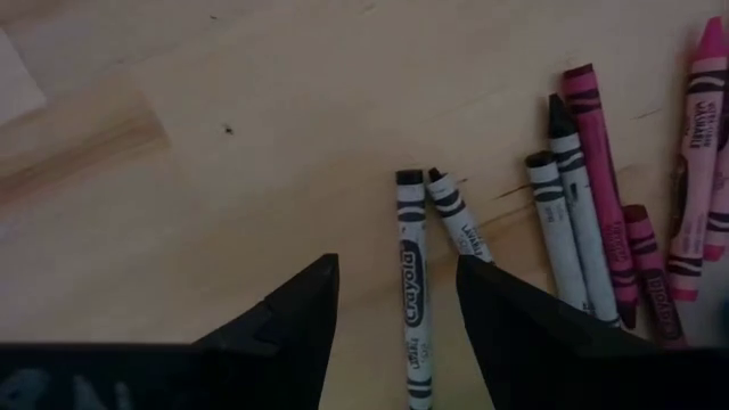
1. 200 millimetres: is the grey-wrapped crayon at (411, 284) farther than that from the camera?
no
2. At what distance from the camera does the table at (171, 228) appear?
11.4 centimetres
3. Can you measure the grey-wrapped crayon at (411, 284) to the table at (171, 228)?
7.7 centimetres
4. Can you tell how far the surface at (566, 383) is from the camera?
5.9 centimetres
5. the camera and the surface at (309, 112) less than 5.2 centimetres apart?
no
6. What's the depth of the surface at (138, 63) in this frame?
10.6 centimetres
